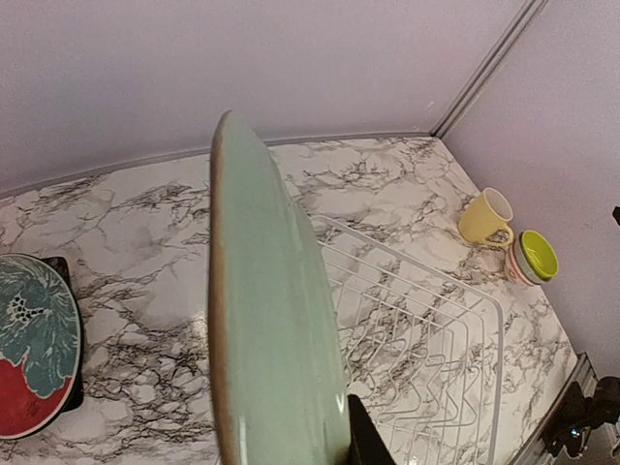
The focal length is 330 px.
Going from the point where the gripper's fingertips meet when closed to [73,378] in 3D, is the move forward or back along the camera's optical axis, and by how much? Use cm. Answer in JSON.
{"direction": "forward", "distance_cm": 15.7}

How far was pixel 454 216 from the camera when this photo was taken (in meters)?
0.668

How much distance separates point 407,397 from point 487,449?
0.610 ft

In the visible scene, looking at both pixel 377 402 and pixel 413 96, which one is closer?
pixel 377 402

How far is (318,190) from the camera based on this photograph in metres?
0.566

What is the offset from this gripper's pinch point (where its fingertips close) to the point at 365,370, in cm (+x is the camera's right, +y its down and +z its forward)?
(6.6, 12.6, 32.5)

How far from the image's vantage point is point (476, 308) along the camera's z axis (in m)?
0.547

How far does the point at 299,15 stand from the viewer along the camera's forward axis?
0.401 metres

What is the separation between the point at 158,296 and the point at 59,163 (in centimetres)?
27.8

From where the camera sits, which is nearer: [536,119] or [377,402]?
[377,402]

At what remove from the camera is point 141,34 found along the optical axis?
317mm

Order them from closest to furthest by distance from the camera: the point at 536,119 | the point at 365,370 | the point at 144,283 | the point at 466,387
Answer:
the point at 144,283 < the point at 365,370 < the point at 466,387 < the point at 536,119

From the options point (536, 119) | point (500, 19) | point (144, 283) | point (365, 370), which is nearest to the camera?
point (144, 283)

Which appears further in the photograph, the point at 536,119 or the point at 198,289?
the point at 536,119

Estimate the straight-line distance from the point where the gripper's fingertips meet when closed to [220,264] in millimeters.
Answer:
64

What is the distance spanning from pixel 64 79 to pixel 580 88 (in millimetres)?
938

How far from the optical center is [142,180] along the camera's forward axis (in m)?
0.456

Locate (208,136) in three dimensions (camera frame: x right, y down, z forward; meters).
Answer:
(-0.184, -0.176, 0.522)

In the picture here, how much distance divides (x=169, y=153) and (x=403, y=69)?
480mm

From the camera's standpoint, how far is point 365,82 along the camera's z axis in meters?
0.583

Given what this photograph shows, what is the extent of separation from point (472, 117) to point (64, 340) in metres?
0.962

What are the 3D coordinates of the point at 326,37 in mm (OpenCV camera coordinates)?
(17, -322, 455)

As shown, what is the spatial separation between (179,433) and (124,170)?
0.393 meters

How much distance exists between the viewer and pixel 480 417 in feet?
1.405

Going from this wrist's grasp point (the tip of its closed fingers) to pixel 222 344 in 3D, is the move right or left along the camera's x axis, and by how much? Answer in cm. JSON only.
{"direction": "left", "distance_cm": 1.6}

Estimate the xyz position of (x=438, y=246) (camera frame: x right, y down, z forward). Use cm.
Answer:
(23.4, 1.4, 59.7)

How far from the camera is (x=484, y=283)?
23.27 inches
